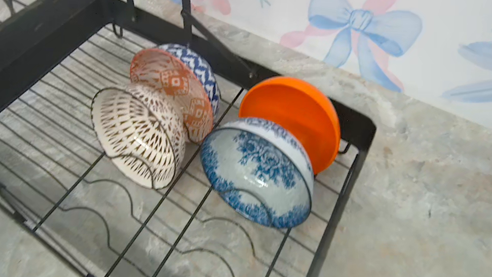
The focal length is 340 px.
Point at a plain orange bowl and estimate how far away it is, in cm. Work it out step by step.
Position in the image: (285, 101)
Edge pixels: (256, 85), (338, 148)
Apparent size = √((338 − 256)² + (148 − 85)²) = 103 px
Real size ≈ 10.3 cm
Distance = focal length × real size / apparent size = 340 × 10.3 / 103 = 34.0 cm
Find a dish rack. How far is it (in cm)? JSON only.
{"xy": [1, 54], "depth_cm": 17.4}
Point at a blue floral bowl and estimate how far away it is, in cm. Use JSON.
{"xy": [255, 160], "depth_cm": 37.7}
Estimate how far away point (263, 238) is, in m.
0.365
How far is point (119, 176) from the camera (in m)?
0.403
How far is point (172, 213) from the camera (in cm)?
37.8
